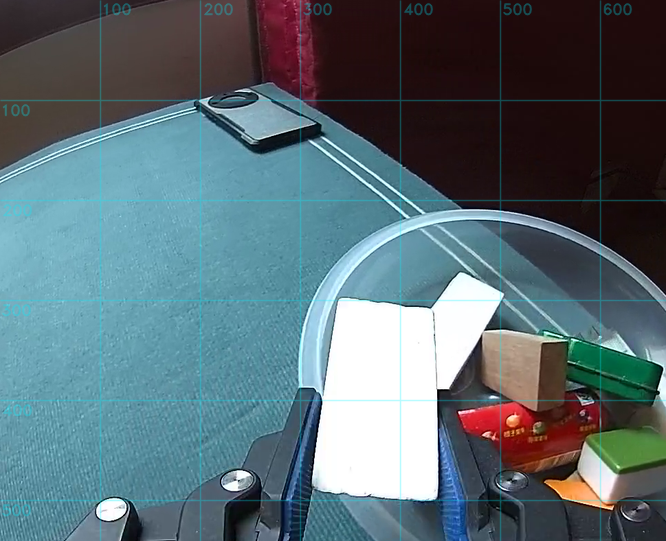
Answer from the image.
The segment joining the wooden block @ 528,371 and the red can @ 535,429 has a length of 2.5 centimeters.
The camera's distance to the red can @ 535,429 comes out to 14.7 centimeters.
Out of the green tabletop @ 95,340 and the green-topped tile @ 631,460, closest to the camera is the green-topped tile.
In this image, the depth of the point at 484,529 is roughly 6.5 centimeters.
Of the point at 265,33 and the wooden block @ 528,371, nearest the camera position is the wooden block @ 528,371.
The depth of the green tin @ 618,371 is 14.6 centimeters.
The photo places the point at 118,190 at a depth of 32.9 centimeters.
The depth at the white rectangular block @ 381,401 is 10.2 centimeters.
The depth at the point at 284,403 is 19.4 centimeters.
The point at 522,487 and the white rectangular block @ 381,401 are 4.2 centimeters apart.
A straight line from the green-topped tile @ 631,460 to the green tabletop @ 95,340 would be 27.2 centimeters long.
